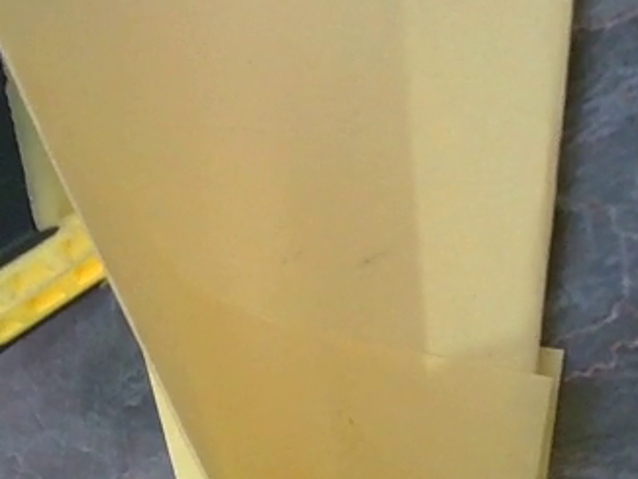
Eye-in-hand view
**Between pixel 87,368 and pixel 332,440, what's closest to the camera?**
pixel 332,440

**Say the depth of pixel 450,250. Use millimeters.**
96

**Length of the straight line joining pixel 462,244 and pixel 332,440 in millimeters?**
31

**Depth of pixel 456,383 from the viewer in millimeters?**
92

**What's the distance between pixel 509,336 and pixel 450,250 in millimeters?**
13

